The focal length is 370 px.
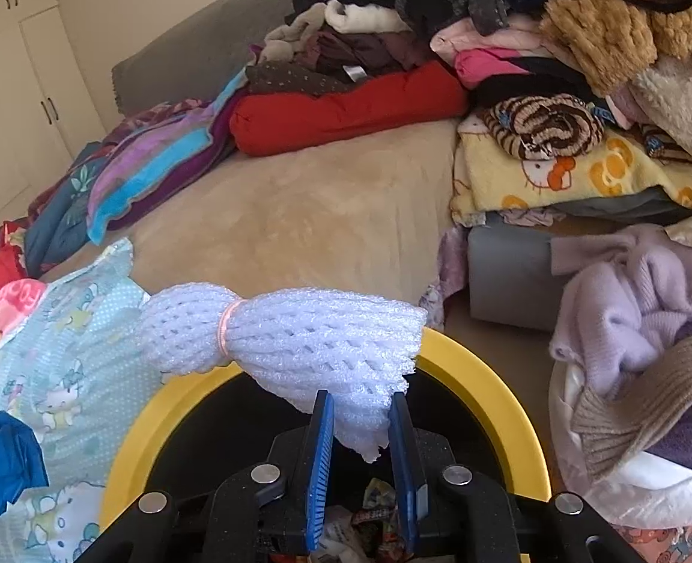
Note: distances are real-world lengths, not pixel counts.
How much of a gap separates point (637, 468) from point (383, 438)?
28.0 centimetres

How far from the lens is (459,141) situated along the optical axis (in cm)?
72.4

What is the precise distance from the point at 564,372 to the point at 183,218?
64.6 centimetres

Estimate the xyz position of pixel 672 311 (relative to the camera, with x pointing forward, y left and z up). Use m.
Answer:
(0.296, -0.371, -0.025)

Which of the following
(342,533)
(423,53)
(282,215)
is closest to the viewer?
(342,533)

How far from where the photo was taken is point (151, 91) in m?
1.675

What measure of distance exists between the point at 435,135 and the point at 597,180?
327mm

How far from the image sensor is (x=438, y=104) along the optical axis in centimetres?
66.4

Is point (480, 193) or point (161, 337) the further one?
point (480, 193)

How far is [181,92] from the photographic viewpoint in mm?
1577

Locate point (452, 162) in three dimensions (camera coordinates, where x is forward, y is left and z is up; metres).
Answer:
(0.696, -0.210, 0.242)

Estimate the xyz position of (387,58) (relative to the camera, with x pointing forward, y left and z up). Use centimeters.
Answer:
(72.2, -8.7, 50.8)

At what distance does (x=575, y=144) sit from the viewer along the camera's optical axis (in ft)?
1.624

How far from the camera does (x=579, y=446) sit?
0.863ft

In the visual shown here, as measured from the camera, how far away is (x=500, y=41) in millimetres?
521

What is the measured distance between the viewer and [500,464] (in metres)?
0.163

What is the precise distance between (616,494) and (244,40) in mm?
1770

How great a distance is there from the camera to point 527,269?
63.1cm

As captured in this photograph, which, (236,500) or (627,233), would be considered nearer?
(236,500)

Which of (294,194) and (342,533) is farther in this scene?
(294,194)

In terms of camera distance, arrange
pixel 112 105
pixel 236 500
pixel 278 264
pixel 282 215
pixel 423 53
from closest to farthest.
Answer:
1. pixel 236 500
2. pixel 278 264
3. pixel 282 215
4. pixel 423 53
5. pixel 112 105

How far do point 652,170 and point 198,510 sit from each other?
692 mm

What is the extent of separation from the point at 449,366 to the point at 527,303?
0.543 metres
